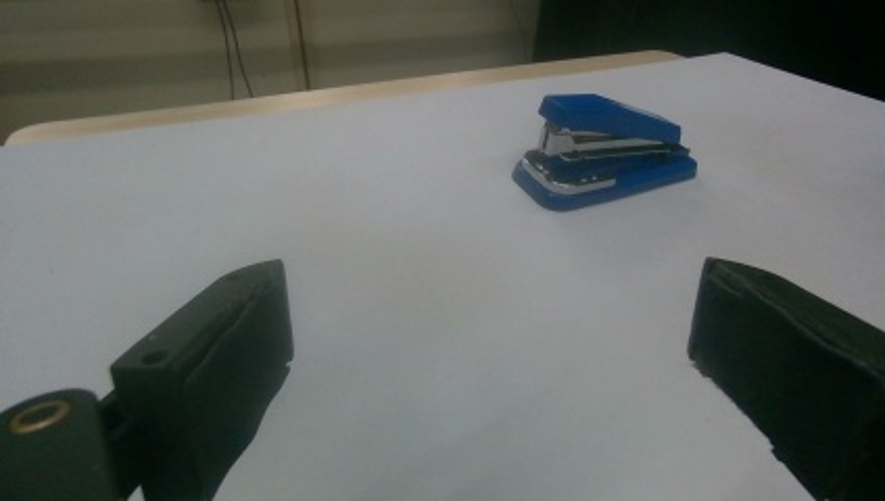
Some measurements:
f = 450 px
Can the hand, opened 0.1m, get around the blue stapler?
yep
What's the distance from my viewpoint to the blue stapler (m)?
0.300m
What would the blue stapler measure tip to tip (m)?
0.112m
